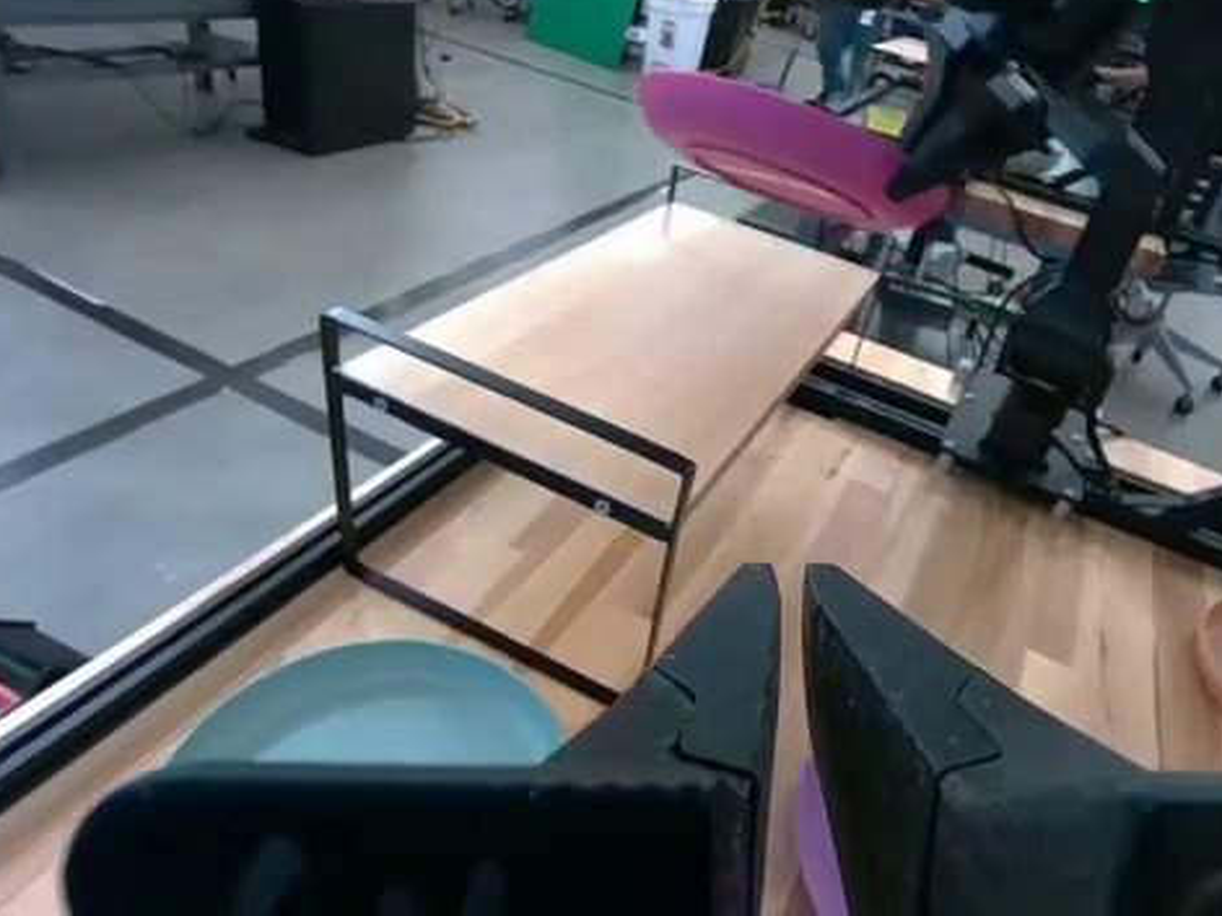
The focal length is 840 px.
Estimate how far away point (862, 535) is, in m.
0.650
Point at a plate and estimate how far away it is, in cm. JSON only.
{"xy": [779, 151], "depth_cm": 43.3}
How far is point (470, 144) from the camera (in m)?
4.007
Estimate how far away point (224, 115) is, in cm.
365.4
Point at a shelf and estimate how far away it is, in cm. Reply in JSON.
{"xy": [662, 346], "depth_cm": 52.1}
